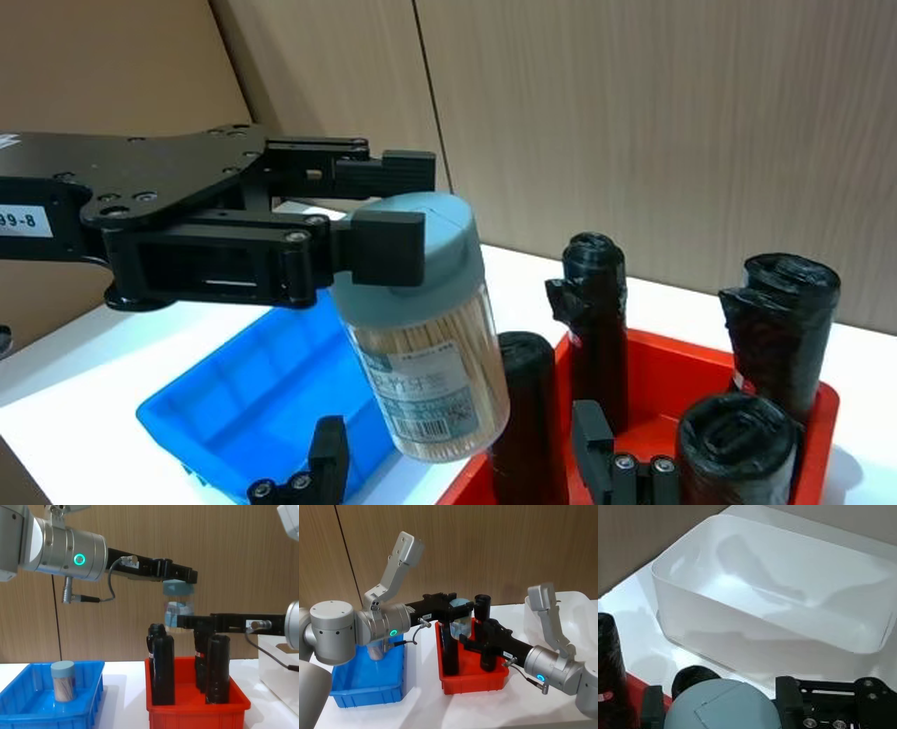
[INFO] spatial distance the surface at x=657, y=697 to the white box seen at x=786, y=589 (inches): 20.3
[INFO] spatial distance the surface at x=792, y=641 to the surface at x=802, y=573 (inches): 8.3
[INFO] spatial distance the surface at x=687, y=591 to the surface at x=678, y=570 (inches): 4.6
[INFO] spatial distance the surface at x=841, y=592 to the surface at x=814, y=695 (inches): 16.2
